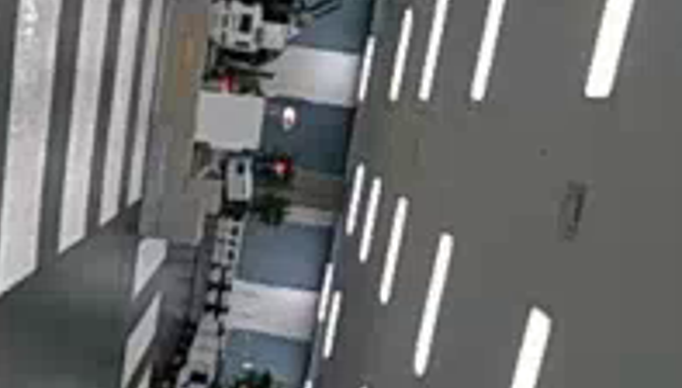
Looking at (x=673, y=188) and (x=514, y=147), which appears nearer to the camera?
(x=673, y=188)

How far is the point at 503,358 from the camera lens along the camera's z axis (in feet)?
15.80

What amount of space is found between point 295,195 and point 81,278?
419.40 inches

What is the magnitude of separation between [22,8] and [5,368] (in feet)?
5.42

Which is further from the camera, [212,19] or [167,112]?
[212,19]

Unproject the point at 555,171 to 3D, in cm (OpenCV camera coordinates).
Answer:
(118.0, -11.5, 460.1)

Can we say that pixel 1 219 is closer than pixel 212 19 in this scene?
Yes

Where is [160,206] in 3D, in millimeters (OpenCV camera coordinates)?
(-1626, 103, 6643)

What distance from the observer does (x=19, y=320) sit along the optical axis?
133.53 inches

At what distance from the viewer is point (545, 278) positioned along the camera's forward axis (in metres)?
4.42

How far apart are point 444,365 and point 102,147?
3.15 metres

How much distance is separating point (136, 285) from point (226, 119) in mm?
2676

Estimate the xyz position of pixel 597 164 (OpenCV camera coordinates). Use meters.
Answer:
(1.237, -0.134, 4.071)

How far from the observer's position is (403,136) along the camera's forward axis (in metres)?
9.66

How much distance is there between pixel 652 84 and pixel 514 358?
178.3cm

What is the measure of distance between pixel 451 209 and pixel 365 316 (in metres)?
3.49

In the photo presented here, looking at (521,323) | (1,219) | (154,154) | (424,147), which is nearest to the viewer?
(1,219)

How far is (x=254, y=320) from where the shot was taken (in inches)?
600.92

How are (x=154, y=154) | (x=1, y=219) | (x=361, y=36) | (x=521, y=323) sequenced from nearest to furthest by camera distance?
(x=1, y=219)
(x=521, y=323)
(x=154, y=154)
(x=361, y=36)

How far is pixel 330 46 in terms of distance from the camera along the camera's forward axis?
15.09 metres

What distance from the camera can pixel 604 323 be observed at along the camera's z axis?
3.63m

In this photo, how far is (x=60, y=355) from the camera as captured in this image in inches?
169.81

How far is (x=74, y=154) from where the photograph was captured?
155.81 inches
